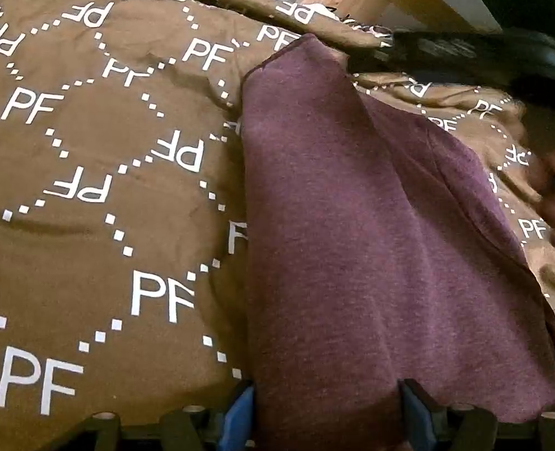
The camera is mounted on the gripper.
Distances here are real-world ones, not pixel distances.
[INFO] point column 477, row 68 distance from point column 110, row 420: 18.7 cm
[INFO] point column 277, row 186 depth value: 19.4 cm
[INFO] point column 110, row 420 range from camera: 8.7 cm
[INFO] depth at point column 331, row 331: 14.8 cm
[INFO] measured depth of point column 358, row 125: 22.4 cm
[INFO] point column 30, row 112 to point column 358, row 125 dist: 18.9 cm
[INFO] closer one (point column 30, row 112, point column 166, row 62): point column 30, row 112
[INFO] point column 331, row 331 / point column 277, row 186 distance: 7.7 cm
